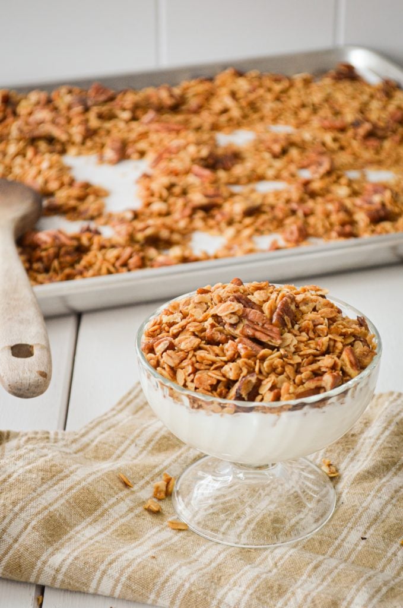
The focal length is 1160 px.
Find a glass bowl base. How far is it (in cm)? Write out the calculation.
Position in the image: (253, 501)
Opposite edges: (173, 500), (335, 503)
Size in the image = √((335 − 173)² + (503 − 500)²) = 162 px
True size ≈ 7.6 cm
Depth = focal length × true size ÷ size in the image = 1160 × 7.6 ÷ 162 = 54.4 cm
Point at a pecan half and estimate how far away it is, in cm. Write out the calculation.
Position in the image: (262, 333)
Opposite edges: (241, 328), (281, 338)
Size in the image = √((281 − 241)² + (338 − 328)²) = 41 px
True size ≈ 1.8 cm
Depth = focal length × true size ÷ size in the image = 1160 × 1.8 ÷ 41 = 50.9 cm
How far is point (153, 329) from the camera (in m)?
0.530
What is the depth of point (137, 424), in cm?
59.4
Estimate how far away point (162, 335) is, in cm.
52.1
